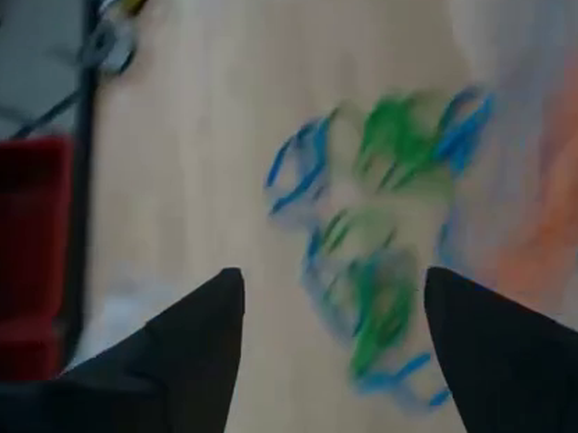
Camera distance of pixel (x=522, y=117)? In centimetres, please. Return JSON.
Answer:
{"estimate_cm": 30.9}
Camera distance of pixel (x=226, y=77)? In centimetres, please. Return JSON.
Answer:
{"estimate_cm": 49.3}
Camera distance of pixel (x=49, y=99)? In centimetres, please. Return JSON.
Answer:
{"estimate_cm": 222.8}
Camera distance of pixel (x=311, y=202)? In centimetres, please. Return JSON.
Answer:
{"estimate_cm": 39.1}
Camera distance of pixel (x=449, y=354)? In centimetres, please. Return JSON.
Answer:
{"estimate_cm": 9.3}
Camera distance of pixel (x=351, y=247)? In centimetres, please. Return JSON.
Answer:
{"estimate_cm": 36.0}
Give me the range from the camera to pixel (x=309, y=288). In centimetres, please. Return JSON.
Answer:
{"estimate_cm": 37.3}
